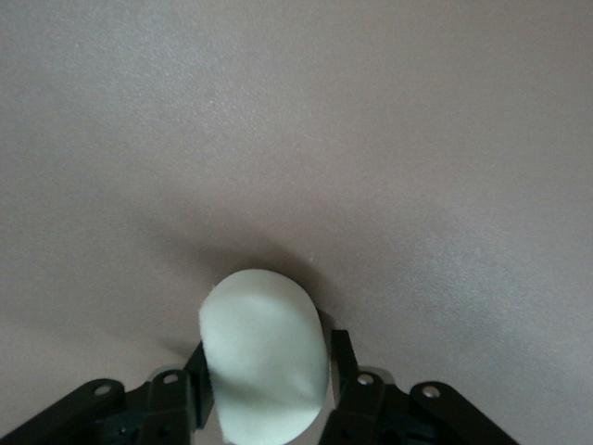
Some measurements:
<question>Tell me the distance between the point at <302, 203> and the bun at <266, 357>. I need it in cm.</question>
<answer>approximately 6.1 cm</answer>
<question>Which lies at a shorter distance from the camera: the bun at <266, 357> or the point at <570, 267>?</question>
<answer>the bun at <266, 357></answer>
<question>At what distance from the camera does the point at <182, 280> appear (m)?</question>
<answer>approximately 0.151 m</answer>
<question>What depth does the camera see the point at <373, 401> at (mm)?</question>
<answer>approximately 103 mm</answer>
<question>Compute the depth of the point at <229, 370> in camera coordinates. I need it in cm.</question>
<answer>approximately 12.6 cm</answer>
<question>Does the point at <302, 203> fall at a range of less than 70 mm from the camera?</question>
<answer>no</answer>
